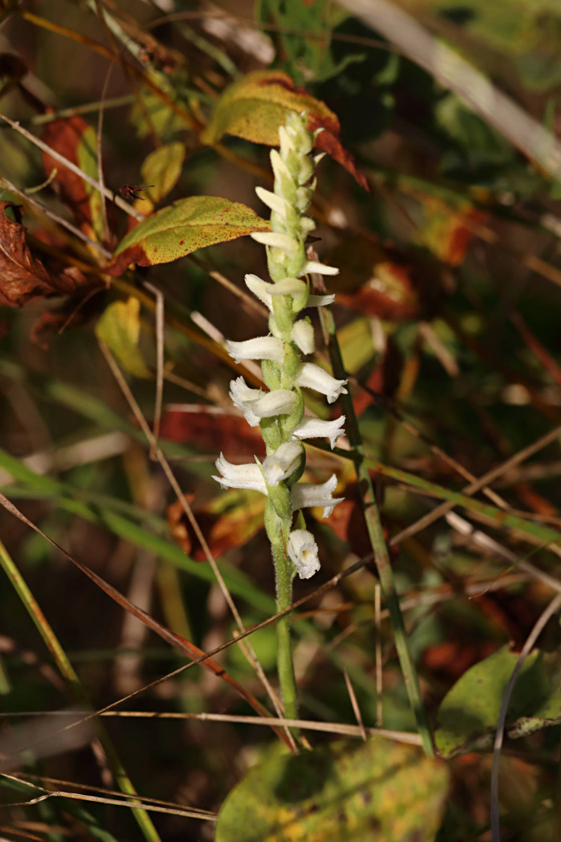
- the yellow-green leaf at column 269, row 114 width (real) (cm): 1.7
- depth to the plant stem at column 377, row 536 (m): 0.227
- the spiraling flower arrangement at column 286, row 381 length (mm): 118
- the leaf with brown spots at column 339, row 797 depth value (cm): 20.9
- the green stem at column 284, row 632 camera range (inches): 8.2
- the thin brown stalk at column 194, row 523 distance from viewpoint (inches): 9.6
